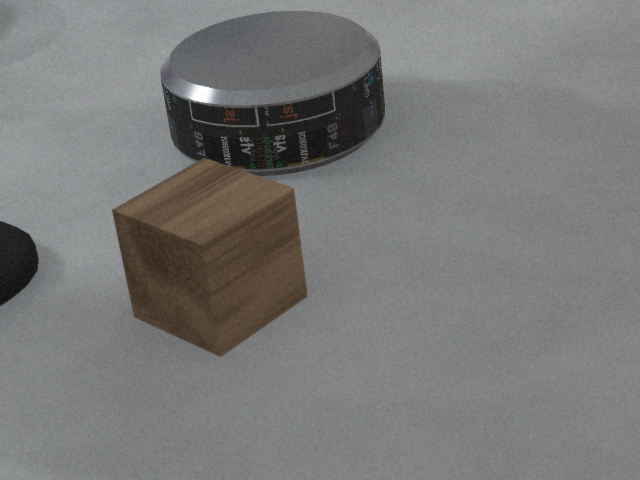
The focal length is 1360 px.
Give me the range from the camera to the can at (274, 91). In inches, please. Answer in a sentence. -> The range from the camera to the can at (274, 91) is 19.3 in.
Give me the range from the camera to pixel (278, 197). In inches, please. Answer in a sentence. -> The range from the camera to pixel (278, 197) is 16.2 in.
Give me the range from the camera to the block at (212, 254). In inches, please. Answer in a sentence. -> The range from the camera to the block at (212, 254) is 15.6 in.
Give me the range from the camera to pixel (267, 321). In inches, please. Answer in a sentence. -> The range from the camera to pixel (267, 321) is 16.6 in.
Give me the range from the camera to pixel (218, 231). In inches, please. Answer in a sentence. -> The range from the camera to pixel (218, 231) is 15.6 in.
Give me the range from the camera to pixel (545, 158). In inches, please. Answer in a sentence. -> The range from the camera to pixel (545, 158) is 19.6 in.
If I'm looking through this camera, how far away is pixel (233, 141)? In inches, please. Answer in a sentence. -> The z-distance from the camera to pixel (233, 141) is 19.7 in.
